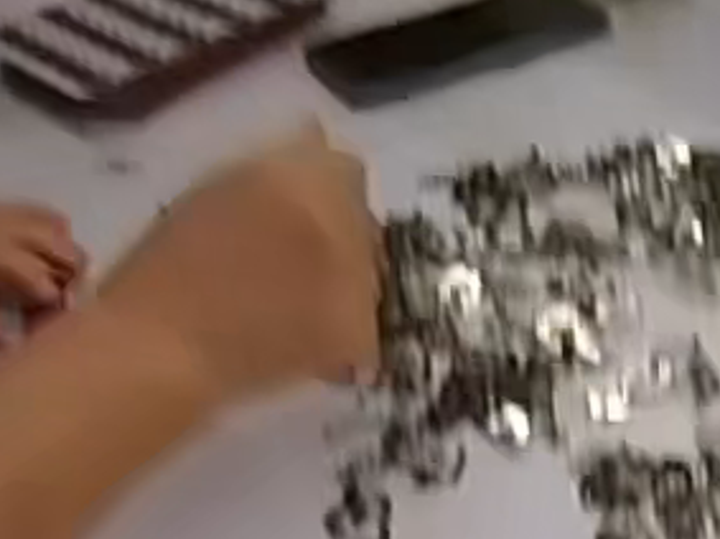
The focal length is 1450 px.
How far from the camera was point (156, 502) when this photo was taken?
0.51 meters

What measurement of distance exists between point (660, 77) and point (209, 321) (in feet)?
1.22

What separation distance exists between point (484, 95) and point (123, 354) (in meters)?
0.36

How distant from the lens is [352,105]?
762 millimetres

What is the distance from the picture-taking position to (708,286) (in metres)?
0.60

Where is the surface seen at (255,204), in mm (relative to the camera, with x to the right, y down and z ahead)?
(-32, -20, 455)

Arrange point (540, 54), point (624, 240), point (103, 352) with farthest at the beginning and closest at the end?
point (540, 54) → point (624, 240) → point (103, 352)

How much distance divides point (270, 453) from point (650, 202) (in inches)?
8.86

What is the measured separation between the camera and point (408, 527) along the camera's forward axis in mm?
512

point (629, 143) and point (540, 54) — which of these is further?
point (540, 54)

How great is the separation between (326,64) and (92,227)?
0.15 meters

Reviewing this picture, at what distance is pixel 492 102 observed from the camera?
748 mm

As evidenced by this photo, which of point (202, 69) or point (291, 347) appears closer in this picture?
point (291, 347)

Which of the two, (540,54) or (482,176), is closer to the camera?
(482,176)

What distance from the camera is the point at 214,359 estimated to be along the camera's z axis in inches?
18.19

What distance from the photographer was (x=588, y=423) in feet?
1.77

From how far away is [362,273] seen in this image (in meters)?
0.50

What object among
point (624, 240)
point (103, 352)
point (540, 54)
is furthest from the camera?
point (540, 54)

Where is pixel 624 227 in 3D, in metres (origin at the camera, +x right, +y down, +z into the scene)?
(0.119, -0.019, 0.647)

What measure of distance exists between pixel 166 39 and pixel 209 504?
1.167 feet

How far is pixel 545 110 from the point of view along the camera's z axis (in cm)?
73.5

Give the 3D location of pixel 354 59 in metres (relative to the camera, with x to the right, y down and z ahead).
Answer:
(-0.002, -0.115, 0.806)

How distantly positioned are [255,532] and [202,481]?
0.094 feet
